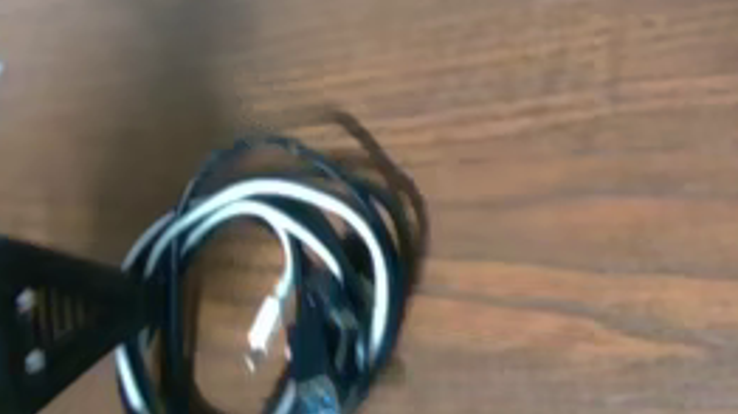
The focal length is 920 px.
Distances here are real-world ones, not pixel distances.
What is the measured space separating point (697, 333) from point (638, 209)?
0.04 metres

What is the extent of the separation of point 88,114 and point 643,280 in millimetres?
281

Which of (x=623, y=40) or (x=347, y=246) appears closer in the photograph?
(x=623, y=40)

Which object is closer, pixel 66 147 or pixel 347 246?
pixel 347 246

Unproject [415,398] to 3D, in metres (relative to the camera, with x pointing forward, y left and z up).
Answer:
(0.310, -0.016, -0.066)

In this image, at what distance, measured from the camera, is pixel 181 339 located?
369 mm

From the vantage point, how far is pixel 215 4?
1.372 feet

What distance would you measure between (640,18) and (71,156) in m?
0.27

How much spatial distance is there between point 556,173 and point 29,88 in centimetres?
29.3

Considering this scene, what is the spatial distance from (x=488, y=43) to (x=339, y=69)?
2.56 inches

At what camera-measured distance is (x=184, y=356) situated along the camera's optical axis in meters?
0.37

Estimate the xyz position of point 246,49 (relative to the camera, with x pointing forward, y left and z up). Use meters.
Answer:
(0.400, 0.052, 0.066)

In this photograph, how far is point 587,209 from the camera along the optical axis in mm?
296

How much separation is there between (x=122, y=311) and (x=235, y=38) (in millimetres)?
132

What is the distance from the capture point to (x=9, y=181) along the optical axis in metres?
0.46

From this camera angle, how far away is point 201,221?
0.37m

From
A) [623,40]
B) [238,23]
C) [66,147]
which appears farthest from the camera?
[66,147]

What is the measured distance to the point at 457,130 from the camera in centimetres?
33.1

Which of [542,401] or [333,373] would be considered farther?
[333,373]

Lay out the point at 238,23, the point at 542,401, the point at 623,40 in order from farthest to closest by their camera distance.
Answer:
the point at 238,23, the point at 623,40, the point at 542,401

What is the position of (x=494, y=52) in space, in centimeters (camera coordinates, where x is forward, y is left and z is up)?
(33.3, -4.5, 5.5)

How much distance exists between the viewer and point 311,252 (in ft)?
1.08

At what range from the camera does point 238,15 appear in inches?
16.09
